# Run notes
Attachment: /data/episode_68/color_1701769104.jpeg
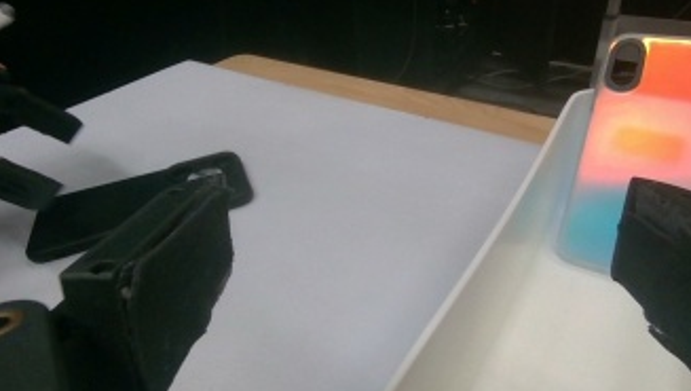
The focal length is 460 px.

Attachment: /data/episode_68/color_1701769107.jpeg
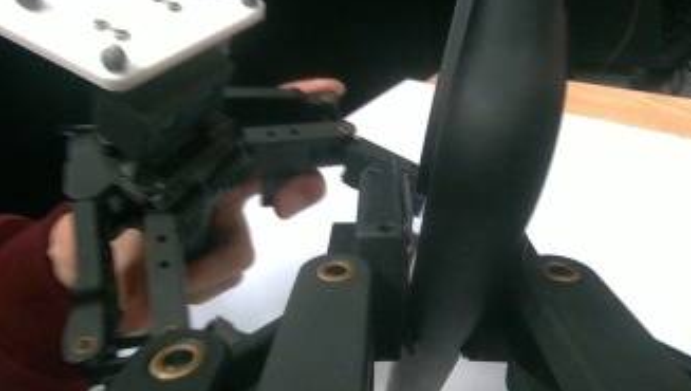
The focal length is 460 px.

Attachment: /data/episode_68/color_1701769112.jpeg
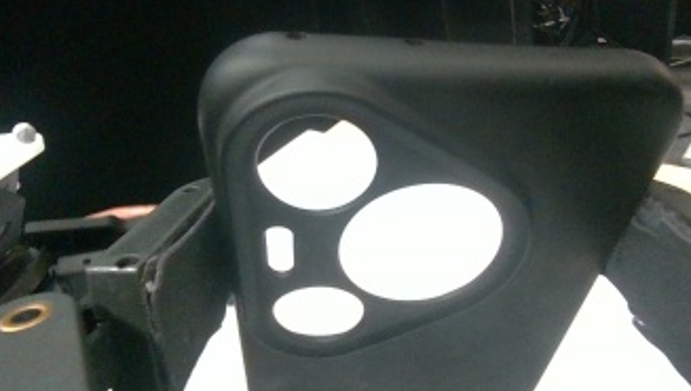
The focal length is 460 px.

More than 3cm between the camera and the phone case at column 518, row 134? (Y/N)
Y

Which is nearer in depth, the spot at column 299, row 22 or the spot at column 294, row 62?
The spot at column 294, row 62 is closest.

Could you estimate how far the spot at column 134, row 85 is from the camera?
107.5cm from the camera.

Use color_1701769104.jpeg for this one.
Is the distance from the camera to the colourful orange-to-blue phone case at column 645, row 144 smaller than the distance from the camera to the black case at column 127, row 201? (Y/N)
Y

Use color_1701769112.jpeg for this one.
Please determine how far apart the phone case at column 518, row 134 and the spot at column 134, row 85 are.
Somewhere around 115.4cm.

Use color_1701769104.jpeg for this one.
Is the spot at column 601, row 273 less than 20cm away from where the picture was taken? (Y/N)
N

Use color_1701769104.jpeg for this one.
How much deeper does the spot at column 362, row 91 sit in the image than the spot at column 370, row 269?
I'd say 27.3cm.

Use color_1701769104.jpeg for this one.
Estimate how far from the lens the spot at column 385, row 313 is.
The depth is 27.8cm.

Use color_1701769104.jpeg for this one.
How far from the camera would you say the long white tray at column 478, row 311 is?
The long white tray at column 478, row 311 sits about 19.8cm away.

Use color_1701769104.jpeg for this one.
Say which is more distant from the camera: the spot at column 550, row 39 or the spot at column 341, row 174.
The spot at column 550, row 39 is further away.

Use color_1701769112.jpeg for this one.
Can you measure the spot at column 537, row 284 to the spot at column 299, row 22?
144.6cm or so.

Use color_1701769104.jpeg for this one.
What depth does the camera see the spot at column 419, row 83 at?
167.8cm, roughly.

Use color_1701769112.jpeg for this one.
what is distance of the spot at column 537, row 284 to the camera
Roughly 8.7cm.

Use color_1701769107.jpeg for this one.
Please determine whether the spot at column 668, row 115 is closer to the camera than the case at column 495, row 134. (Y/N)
N

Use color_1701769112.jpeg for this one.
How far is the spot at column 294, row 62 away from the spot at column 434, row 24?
About 153.6cm apart.

